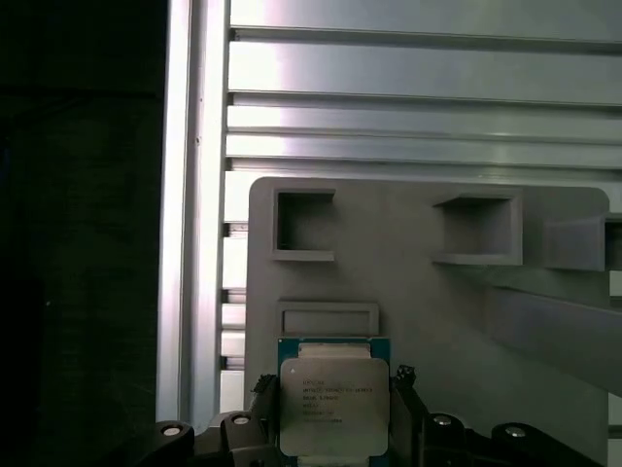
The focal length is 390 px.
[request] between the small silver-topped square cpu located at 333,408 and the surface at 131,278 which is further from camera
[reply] The surface at 131,278 is more distant.
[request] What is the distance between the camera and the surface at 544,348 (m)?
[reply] It's roughly 0.176 m from the lens.
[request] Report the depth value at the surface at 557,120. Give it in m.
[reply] 0.239 m from the camera.
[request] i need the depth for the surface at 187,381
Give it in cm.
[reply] The depth is 23.2 cm.
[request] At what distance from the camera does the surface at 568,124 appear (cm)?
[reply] Close to 23.9 cm.
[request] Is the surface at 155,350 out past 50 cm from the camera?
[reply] Yep
